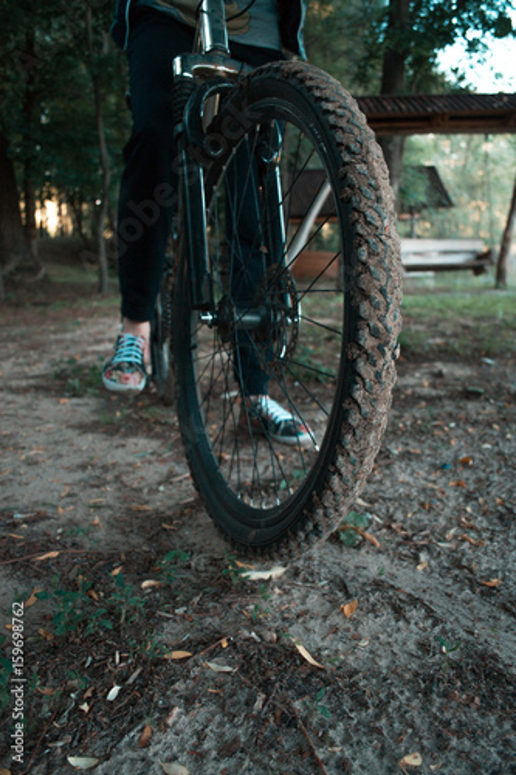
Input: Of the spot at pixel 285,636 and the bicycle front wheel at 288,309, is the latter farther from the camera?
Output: yes
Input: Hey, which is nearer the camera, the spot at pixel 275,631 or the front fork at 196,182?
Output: the spot at pixel 275,631
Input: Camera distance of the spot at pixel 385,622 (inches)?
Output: 35.1 in
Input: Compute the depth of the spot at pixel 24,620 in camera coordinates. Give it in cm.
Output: 90.0 cm
